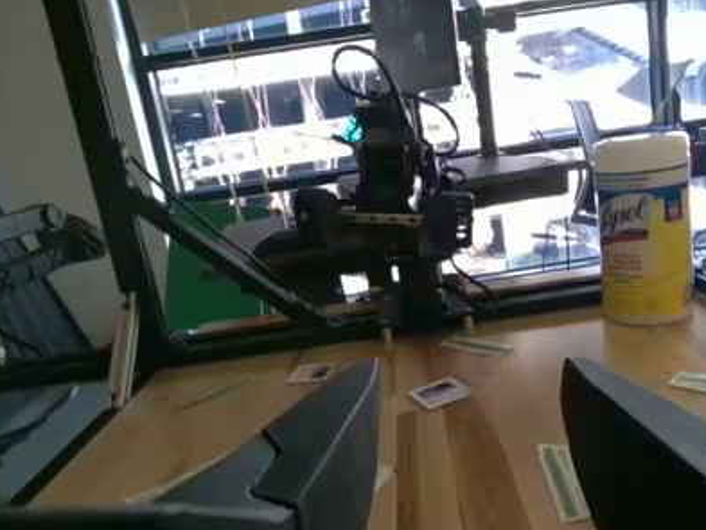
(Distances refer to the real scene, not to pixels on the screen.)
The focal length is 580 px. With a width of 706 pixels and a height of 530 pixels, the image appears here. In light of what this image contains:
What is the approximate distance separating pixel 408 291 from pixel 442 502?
0.379 m

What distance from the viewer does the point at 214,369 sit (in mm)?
761

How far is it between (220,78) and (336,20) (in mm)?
756

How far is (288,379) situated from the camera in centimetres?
68.2

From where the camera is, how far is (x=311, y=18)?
11.107 feet

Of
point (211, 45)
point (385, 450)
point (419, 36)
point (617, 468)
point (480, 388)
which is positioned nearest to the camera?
point (617, 468)

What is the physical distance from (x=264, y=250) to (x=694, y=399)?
2.672ft

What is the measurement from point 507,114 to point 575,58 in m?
0.521

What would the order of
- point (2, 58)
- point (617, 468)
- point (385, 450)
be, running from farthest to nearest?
point (2, 58) → point (385, 450) → point (617, 468)

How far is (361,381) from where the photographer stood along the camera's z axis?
0.300 feet

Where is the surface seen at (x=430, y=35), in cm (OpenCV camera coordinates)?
(15.0, -43.8, 110.8)

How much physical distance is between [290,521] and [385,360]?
0.641m

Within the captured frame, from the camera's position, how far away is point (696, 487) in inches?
2.33

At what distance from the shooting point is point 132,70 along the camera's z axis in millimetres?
3536

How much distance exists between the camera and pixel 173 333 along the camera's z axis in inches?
33.26

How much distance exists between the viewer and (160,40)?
11.458 ft

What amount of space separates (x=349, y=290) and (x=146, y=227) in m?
0.413

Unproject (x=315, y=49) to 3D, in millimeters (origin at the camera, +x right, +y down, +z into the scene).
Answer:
(-205, -1243, 3435)

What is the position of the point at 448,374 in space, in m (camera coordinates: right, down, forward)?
(0.103, 0.118, 0.615)

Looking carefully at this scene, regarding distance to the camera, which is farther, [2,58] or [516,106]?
[516,106]

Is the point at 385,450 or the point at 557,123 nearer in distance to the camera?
the point at 385,450

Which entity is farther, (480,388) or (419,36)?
(419,36)

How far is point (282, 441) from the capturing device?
72 millimetres
